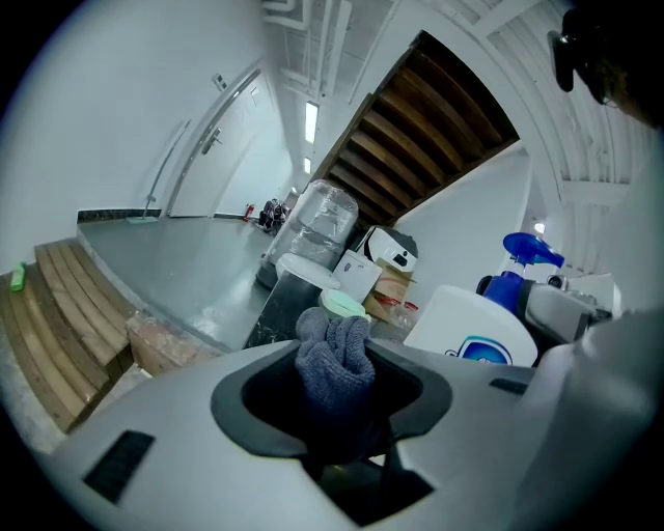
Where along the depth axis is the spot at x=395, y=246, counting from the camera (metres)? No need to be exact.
1.37 metres.
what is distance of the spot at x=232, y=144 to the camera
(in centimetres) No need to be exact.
156 centimetres.
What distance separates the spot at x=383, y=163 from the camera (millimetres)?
1586 millimetres.
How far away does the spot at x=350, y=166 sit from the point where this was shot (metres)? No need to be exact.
1.85 metres.
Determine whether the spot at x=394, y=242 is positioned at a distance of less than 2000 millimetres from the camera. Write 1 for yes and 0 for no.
1
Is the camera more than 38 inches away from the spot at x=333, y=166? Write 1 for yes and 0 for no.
1
